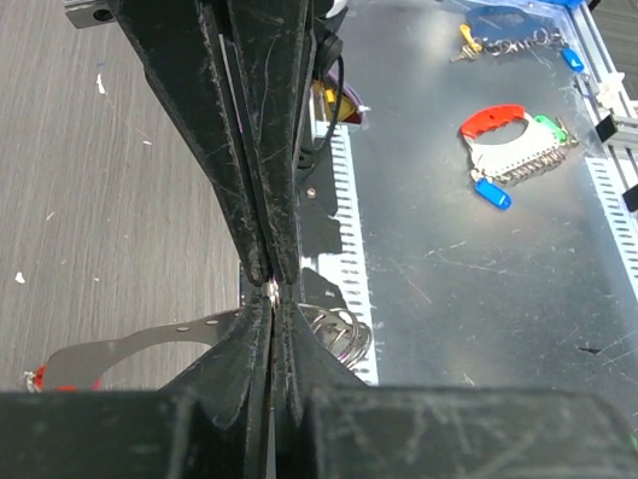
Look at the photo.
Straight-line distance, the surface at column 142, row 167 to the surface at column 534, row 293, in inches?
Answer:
Just about 17.3in.
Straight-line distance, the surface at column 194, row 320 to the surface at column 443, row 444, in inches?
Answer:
Just about 17.5in.
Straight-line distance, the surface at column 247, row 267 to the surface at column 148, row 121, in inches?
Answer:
Just about 18.0in.
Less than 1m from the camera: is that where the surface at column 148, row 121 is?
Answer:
Yes.
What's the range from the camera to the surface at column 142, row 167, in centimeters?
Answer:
It's roughly 51.3cm from the lens.
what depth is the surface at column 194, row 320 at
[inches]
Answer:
Around 18.0in.
